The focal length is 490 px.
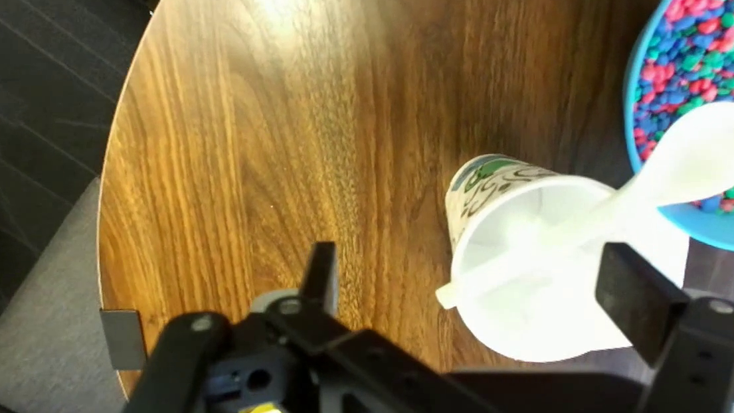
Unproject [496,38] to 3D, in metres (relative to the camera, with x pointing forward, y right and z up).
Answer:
(0.289, 0.077, 0.100)

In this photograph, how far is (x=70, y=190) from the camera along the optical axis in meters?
1.455

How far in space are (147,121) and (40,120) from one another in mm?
1352

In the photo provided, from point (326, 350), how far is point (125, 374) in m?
0.343

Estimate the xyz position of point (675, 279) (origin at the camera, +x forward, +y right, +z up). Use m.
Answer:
(0.344, 0.220, -0.052)

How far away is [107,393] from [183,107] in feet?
3.743

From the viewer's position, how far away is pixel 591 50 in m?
0.291

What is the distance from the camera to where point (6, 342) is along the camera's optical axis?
1159mm

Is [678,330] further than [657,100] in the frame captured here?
No

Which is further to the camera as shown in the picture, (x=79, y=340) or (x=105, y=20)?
(x=105, y=20)

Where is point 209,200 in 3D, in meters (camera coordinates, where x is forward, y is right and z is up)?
(0.323, -0.104, 0.004)

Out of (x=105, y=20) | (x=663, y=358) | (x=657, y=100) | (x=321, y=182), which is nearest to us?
(x=663, y=358)

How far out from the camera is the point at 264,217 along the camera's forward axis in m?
0.327

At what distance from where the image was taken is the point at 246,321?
0.389 ft

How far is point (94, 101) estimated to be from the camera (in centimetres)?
136.5

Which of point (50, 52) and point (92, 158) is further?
point (92, 158)

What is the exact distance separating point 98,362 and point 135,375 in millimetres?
935

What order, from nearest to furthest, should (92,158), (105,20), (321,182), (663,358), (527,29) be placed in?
(663,358) < (527,29) < (321,182) < (105,20) < (92,158)

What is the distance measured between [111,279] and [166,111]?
12.9 cm

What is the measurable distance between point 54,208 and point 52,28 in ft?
1.700

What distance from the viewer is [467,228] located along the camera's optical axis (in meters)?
0.208

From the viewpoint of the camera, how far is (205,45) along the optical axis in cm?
29.1

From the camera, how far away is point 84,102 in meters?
1.368
